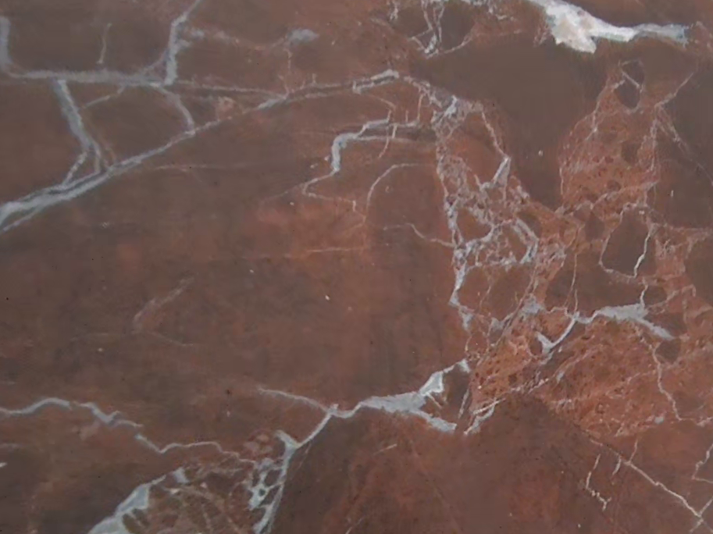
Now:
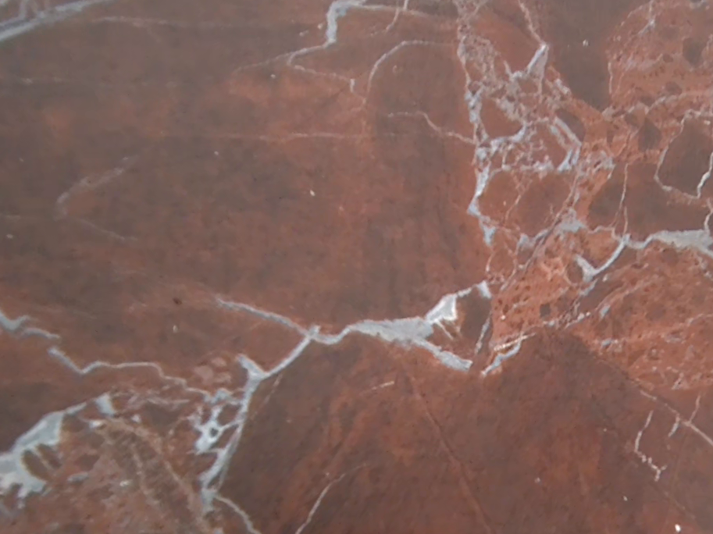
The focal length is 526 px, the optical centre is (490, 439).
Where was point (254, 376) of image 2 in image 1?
[290, 447]
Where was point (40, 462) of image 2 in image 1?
[136, 523]
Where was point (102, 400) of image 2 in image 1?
[177, 472]
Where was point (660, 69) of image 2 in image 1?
[602, 170]
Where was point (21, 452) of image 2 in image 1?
[121, 516]
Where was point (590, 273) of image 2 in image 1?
[548, 346]
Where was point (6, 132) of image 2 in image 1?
[92, 267]
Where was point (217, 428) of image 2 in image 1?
[264, 489]
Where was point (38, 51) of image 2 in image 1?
[111, 199]
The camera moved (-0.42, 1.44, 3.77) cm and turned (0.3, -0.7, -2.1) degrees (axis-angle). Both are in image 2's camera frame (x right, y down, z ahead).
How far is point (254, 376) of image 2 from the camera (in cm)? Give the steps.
Same point in image 1: (290, 447)
Lens distortion: small
With the camera's turn undone = (290, 447) rotated by (-0.3, 0.7, 2.1) degrees = (297, 443)
Shift in y = 443 - 376 = 67 px
Pixels from centre = 443 - 439 = 4 px
Depth = (focal length × move down - pixels from centre × move ahead) / shift = (526 × 1.44 - 4 × 3.77) / 67 = (757.44 - 15.08) / 67 = 742.36 / 67 = 11.1 cm
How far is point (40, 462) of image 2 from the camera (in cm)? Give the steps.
Same point in image 1: (136, 523)
Lens distortion: small
With the camera's turn undone = (136, 523) rotated by (-0.3, 0.7, 2.1) degrees = (142, 512)
Shift in x = 142 - 40 = 102 px
Pixels from centre = 142 - 490 = -348 px
Depth = (focal length × move right - pixels from centre × move ahead) / shift = (526 × (-0.42) - (-348) × 3.77) / 102 = (-220.92 - (-1311.96)) / 102 = 1091.04 / 102 = 10.7 cm
